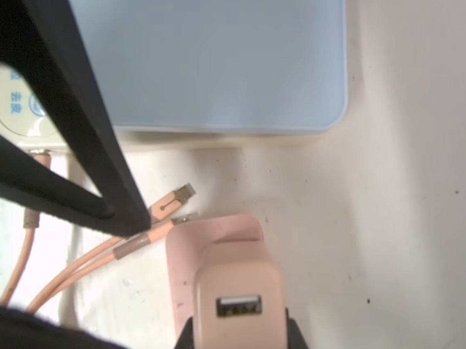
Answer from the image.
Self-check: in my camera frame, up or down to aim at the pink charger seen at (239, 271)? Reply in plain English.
Up from the camera's view.
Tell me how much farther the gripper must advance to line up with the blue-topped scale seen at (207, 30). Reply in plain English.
Roughly 6.9 cm.
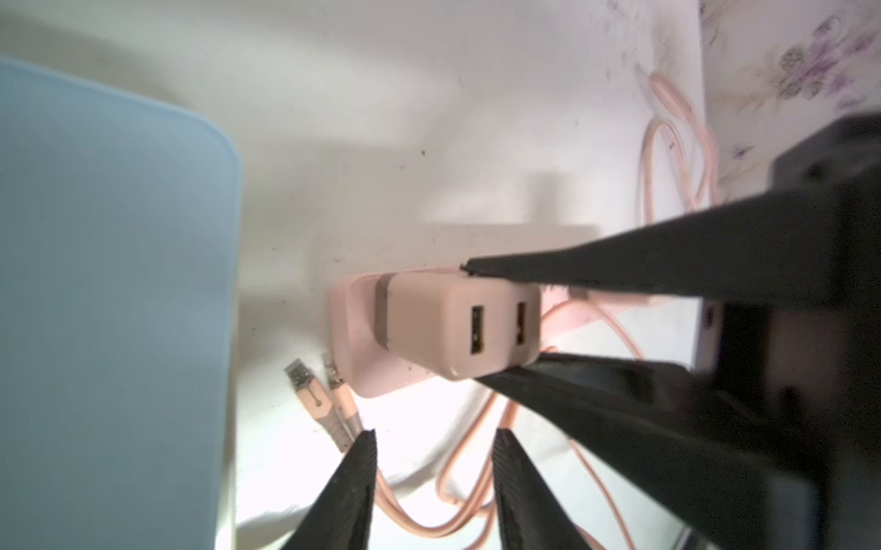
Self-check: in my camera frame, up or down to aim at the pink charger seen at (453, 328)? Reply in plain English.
Up from the camera's view.
